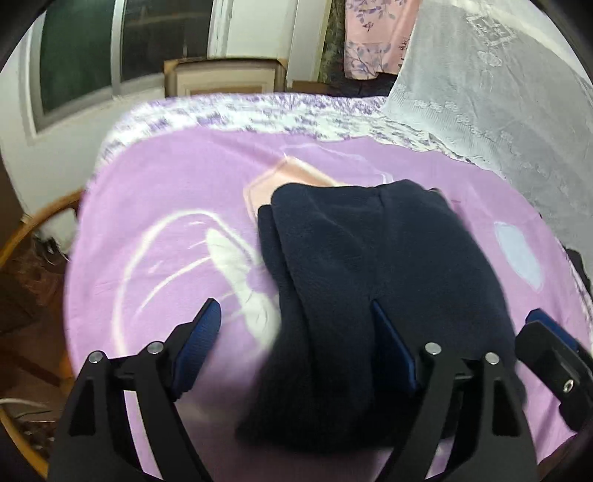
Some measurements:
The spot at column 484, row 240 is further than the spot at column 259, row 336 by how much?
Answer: approx. 0.118 meters
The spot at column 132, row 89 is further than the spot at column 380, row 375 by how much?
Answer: approx. 0.651 meters
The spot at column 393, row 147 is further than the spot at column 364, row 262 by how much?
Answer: approx. 0.255 meters
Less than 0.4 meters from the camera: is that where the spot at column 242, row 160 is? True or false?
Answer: true
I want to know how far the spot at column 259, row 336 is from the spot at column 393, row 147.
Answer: approx. 0.411 meters
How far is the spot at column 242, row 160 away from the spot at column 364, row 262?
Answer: approx. 0.181 meters
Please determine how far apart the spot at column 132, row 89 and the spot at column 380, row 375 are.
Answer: approx. 1.358 meters
